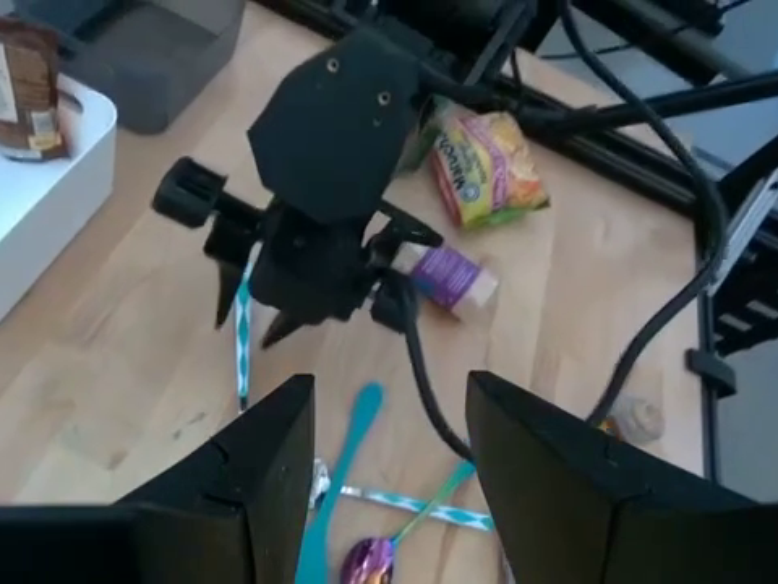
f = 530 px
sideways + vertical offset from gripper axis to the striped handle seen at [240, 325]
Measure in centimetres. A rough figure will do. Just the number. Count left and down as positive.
9, 11
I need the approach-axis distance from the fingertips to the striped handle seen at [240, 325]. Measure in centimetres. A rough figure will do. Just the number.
29
